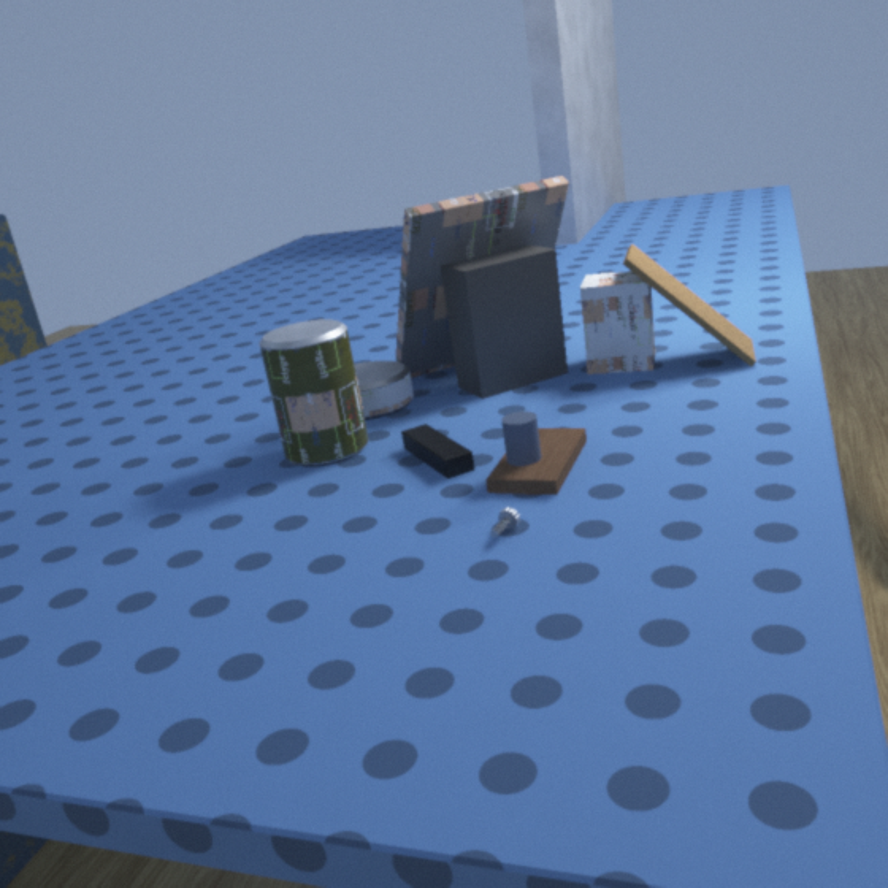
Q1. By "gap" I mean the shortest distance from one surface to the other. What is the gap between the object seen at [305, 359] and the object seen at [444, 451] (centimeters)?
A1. 3.5

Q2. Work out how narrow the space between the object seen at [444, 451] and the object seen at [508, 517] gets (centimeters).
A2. 9.6

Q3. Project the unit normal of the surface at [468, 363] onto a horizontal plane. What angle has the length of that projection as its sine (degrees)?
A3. 90

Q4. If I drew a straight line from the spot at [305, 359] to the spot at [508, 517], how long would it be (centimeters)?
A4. 22.8

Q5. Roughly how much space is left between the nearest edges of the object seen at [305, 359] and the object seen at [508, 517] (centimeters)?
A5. 19.6

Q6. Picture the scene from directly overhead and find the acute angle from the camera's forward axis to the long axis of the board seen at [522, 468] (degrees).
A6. 24

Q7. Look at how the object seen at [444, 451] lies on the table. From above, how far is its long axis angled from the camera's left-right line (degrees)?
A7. 64

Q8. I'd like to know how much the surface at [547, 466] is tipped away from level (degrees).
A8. 1

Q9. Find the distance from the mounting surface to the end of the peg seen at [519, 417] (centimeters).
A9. 3.3

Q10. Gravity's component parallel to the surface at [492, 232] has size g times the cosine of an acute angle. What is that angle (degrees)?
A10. 29

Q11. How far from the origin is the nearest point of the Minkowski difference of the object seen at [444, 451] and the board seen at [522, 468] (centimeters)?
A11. 2.3

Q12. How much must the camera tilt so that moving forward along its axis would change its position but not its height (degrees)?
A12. 21

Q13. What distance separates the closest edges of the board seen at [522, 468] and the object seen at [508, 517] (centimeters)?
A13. 4.8

